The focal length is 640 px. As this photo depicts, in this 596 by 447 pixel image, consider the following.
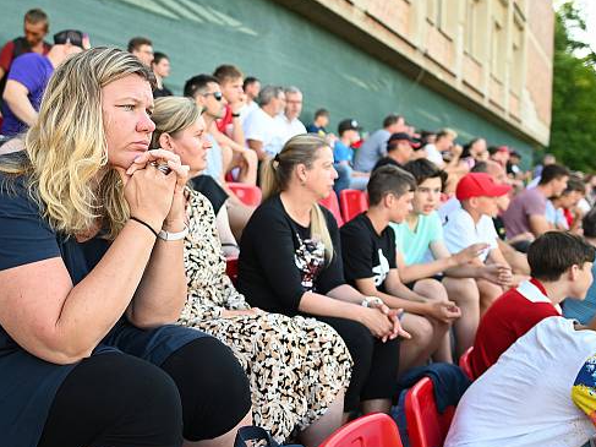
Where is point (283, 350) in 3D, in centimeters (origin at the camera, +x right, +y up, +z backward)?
(-6, -46, -229)

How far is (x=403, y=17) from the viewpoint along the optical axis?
13366 millimetres

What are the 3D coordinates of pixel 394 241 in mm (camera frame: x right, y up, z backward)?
(599, -116, -4096)

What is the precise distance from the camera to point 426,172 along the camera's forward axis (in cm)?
478

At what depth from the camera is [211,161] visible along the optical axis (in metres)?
4.34

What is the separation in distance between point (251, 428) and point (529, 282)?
75.1 inches

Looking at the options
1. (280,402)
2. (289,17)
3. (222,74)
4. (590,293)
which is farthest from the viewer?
(289,17)

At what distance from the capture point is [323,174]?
10.7ft

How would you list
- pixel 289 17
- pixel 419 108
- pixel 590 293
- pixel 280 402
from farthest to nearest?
pixel 419 108 > pixel 289 17 > pixel 590 293 > pixel 280 402

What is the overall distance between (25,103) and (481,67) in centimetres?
1876

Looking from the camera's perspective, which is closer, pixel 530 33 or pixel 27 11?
pixel 27 11

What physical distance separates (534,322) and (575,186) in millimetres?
7132

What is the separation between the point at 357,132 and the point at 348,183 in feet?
12.7

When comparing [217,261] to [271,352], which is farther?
[217,261]

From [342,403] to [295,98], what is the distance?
501 centimetres

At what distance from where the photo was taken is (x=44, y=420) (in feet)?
4.31

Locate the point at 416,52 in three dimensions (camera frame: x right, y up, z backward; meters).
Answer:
(2.57, 3.76, -14.34)

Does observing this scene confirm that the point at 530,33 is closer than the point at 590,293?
No

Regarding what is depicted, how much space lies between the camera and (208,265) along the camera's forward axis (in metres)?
2.67

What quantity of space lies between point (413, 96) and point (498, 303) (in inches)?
533

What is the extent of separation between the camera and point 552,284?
3.17m

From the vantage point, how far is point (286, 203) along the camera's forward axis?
326 centimetres

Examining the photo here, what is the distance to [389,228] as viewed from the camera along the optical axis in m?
4.09
